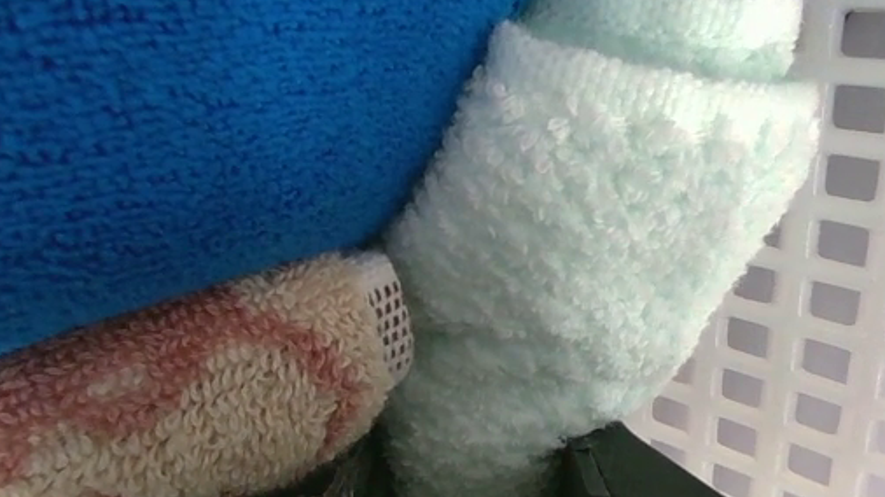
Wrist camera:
The left-right offset of the bright blue towel near [121, 56] with respect to the end effector is 2.5 centimetres left.
Looking through the camera, the bright blue towel near [121, 56] is about 5.6 centimetres away.
The range from the camera to the white basket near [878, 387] is 12.3 centimetres.
